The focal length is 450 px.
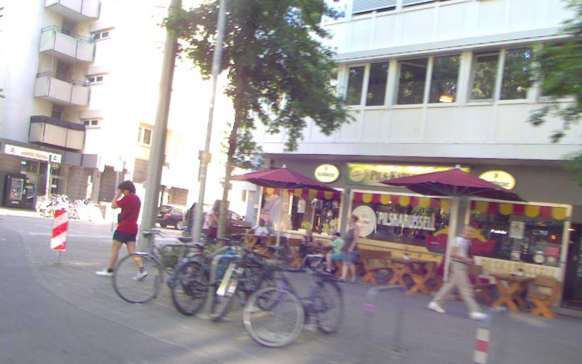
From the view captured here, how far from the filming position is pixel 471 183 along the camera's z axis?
31.0 ft

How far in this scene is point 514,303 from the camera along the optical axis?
31.9 ft

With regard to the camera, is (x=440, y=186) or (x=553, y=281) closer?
(x=553, y=281)

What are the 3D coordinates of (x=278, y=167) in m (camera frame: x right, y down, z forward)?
(-0.43, -0.51, 16.58)

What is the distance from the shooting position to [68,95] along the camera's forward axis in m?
29.6

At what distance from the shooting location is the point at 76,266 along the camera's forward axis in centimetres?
910

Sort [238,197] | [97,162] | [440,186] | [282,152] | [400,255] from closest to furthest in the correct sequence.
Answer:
[440,186] → [400,255] → [282,152] → [97,162] → [238,197]

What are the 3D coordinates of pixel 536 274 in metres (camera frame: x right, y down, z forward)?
(6.24, 2.24, 10.79)

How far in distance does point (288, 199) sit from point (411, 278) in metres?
5.50

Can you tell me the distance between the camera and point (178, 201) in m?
34.3

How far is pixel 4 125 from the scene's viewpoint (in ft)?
94.8

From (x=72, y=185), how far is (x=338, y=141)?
74.0 feet

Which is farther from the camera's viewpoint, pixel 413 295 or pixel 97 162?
pixel 97 162

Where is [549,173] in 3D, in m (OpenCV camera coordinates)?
(6.56, -0.23, 11.00)

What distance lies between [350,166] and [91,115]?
21.0m

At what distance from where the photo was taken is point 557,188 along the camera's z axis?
10809 mm

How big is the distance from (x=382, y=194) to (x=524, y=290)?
16.1ft

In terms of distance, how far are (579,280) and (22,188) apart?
29.4 meters

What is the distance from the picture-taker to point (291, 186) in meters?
14.4

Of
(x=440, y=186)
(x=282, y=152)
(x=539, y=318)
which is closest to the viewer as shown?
(x=539, y=318)

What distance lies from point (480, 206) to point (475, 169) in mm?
998

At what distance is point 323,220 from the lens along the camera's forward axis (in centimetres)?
2007

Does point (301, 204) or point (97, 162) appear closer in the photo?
point (301, 204)
